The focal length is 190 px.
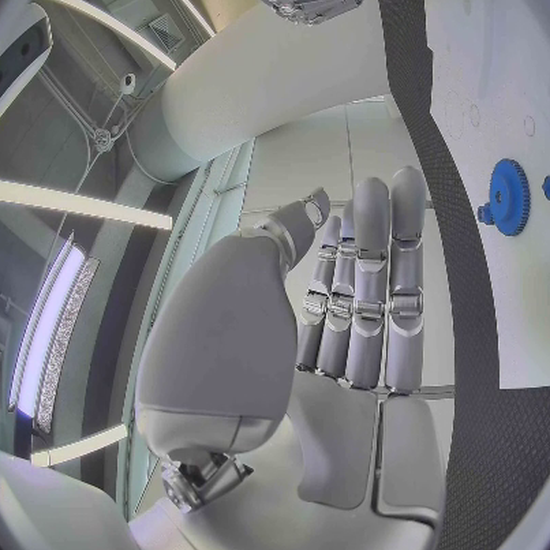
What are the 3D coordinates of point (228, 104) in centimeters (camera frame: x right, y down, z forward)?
(-31.7, -90.6, 101.3)

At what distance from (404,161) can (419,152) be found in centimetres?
89.6

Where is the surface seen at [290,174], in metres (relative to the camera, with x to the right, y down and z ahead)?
(0.117, -0.644, 1.389)

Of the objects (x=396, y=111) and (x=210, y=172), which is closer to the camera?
(x=396, y=111)

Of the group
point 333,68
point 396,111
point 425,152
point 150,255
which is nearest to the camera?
point 425,152

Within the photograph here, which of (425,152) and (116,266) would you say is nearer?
(425,152)

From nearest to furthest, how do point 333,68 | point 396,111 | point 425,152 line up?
point 425,152, point 333,68, point 396,111

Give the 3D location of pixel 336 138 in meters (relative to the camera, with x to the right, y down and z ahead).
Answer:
(0.497, -0.887, 1.299)

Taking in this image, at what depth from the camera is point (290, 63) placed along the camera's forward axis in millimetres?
759

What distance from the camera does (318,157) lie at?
1313 mm

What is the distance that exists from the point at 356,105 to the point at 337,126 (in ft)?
0.962

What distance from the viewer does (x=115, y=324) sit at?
4.347 ft

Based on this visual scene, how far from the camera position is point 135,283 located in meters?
1.503

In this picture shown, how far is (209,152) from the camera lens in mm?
1369

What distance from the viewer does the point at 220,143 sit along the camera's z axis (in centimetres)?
129.0

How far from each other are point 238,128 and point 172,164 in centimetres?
76.5

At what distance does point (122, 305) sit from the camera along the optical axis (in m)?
1.388

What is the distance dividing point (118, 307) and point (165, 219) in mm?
849

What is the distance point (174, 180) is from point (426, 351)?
2407mm

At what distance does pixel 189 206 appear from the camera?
66.71 inches

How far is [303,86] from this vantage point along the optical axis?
85.9 cm

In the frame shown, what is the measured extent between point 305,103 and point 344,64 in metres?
0.313
